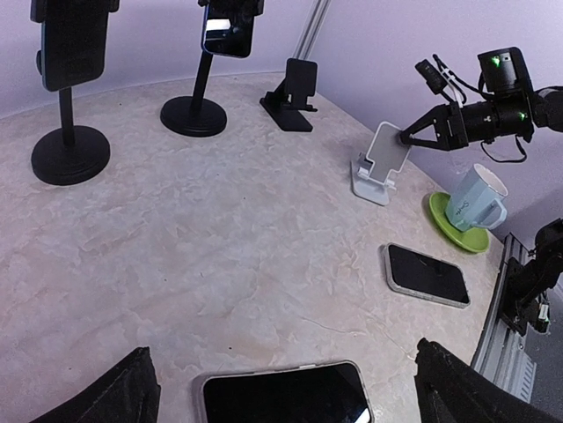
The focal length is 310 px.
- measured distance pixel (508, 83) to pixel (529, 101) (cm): 4.2
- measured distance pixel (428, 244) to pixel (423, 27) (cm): 50.3
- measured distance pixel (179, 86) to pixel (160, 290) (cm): 43.7
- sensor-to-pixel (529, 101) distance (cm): 31.7
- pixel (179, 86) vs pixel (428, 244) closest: pixel (428, 244)
